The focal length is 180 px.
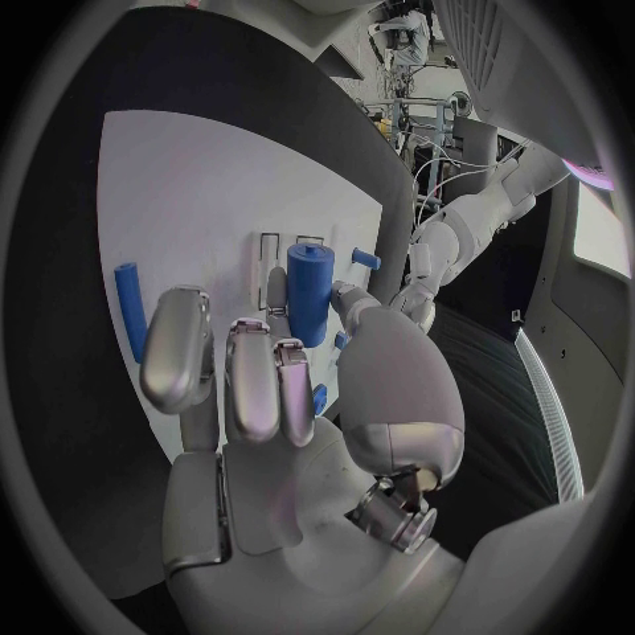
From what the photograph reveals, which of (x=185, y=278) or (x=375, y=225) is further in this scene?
(x=375, y=225)

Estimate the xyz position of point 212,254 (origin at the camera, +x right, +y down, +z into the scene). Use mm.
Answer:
(-76, -38, 120)

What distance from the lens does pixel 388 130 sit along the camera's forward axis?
985mm

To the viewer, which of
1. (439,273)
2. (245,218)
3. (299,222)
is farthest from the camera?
(439,273)

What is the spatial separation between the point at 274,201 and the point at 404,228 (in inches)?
18.69

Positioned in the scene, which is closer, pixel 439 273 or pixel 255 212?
pixel 255 212

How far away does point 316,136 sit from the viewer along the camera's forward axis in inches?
6.15

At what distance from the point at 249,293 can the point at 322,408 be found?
255mm

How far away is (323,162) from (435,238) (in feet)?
0.756

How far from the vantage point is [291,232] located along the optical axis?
17.0cm

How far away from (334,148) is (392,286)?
431mm

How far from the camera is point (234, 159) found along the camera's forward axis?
10.8cm

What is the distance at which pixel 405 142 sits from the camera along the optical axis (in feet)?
3.510

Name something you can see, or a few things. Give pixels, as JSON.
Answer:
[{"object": "cylinder", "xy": [307, 293]}]

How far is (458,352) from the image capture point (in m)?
1.458

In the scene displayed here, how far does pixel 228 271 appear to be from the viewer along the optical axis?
13.4 centimetres

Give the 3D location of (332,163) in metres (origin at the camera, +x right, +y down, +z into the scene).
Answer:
(0.025, -0.149, 0.185)

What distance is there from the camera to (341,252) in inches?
9.69
